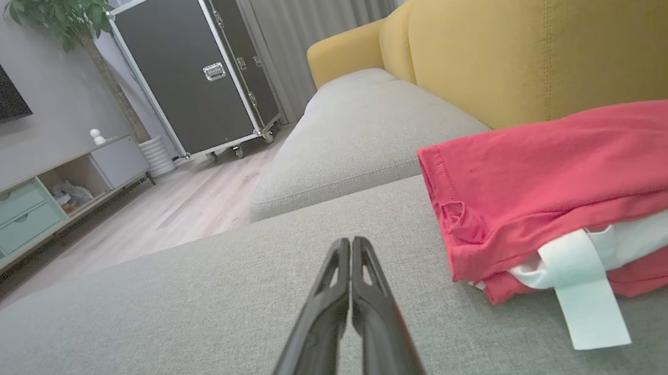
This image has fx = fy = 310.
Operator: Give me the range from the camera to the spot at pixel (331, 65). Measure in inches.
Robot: Maybe 106 in.
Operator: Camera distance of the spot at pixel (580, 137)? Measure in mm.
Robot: The spot at pixel (580, 137) sits about 202 mm away.
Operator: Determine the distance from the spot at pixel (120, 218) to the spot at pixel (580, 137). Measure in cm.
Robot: About 268 cm apart.
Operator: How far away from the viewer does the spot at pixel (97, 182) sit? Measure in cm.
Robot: Roughly 243 cm.
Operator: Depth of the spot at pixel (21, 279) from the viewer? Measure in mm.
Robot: About 1742 mm.
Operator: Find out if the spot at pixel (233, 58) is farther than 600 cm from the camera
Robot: no
